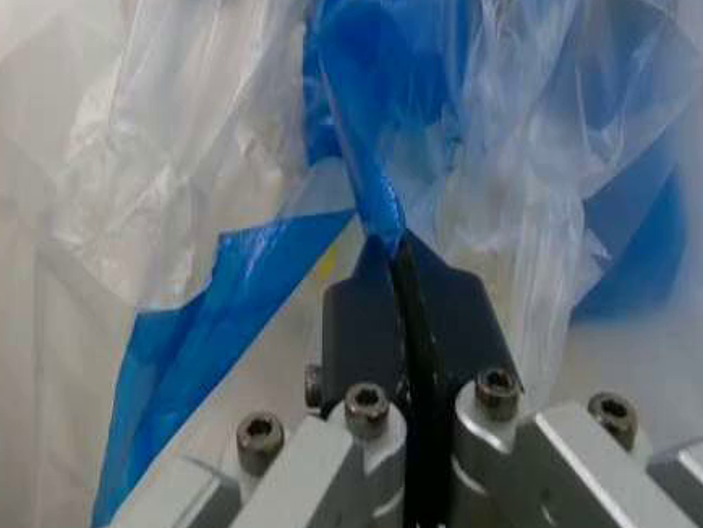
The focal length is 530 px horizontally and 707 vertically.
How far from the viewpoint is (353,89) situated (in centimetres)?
14.8

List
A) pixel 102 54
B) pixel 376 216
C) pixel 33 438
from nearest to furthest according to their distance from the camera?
pixel 376 216
pixel 102 54
pixel 33 438

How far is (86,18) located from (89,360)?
0.204 metres

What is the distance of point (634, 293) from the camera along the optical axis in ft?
0.589

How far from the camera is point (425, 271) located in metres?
0.124

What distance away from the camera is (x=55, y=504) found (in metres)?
0.470

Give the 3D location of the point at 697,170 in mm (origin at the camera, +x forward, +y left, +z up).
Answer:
(168, -110, 22)

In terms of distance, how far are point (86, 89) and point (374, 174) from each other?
1.149 ft

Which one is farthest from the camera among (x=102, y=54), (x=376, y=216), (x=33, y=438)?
(x=33, y=438)

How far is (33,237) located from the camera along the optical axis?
0.483 meters

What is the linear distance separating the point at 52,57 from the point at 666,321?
1.548ft

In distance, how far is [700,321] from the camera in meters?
0.167

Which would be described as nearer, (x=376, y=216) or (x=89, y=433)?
(x=376, y=216)

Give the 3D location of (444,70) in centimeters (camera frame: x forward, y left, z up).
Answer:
(15.0, -2.6, 4.1)

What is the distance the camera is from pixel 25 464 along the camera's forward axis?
515 millimetres

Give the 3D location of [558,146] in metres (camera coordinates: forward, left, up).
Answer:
(0.158, -0.062, 0.026)

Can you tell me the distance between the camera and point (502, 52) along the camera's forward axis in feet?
0.495

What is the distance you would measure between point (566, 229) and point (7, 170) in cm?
54.9

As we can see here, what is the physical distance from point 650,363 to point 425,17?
113 mm

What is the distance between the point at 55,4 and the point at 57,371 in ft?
0.785

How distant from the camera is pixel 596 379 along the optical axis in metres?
0.186
